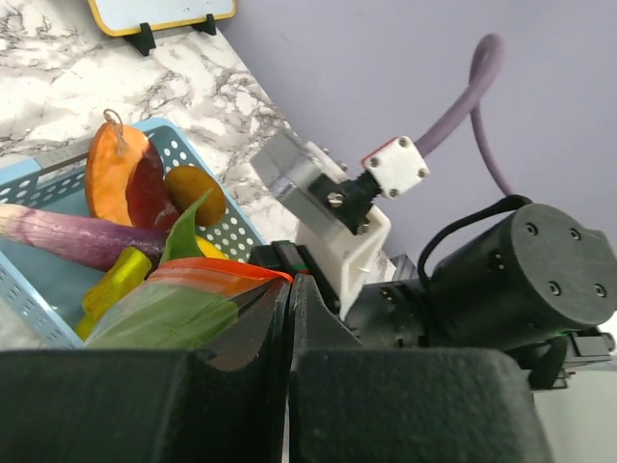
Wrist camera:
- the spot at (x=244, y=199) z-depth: 22in
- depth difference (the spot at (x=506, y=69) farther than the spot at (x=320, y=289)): 15in
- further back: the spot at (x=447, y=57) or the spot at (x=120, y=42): the spot at (x=447, y=57)
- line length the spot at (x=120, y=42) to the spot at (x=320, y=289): 20in
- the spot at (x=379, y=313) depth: 8in
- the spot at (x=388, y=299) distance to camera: 8in
